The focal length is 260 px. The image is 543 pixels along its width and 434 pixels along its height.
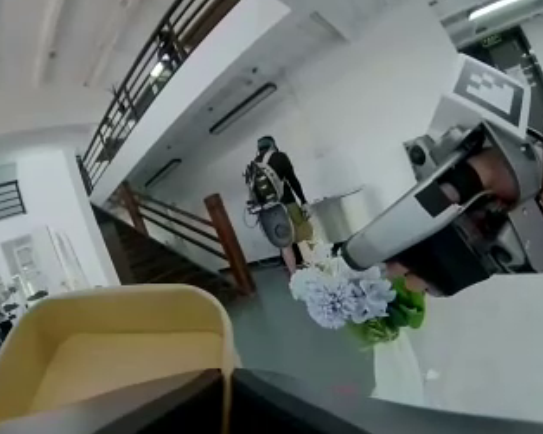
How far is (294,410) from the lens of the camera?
7.0 centimetres

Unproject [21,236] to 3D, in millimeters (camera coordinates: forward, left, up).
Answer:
(3482, 4525, -258)

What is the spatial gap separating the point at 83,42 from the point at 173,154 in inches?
121.99

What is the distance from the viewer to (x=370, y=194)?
3133mm

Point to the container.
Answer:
[106, 357]

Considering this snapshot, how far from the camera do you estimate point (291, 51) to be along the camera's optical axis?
115.45 inches

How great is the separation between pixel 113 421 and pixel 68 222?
109.90 inches

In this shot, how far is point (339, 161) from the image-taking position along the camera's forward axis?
3.233m

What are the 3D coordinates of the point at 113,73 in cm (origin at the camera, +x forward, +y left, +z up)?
(442.6, 309.2, 303.1)

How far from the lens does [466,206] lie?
0.550 feet

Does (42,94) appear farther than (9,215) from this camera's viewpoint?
Yes

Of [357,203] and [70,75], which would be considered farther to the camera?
[70,75]

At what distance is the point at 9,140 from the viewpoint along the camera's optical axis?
3730 mm

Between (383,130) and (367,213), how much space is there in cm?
96.1

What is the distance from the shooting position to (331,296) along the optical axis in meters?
0.301

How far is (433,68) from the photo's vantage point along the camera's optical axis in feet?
8.242

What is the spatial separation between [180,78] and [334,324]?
3.173 meters

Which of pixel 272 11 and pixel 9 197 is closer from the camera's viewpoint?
pixel 272 11
